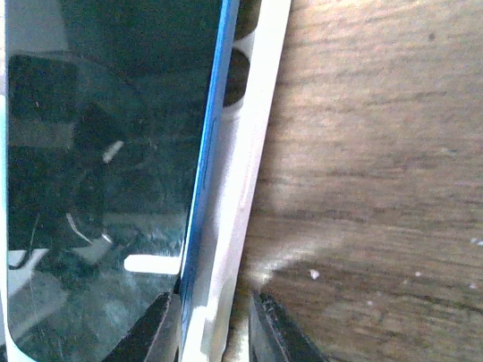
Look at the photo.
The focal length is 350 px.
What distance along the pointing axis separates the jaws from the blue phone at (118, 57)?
1.0 in
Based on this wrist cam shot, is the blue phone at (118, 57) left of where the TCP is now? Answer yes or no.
Yes
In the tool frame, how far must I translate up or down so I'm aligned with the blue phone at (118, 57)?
Up 2.5 in
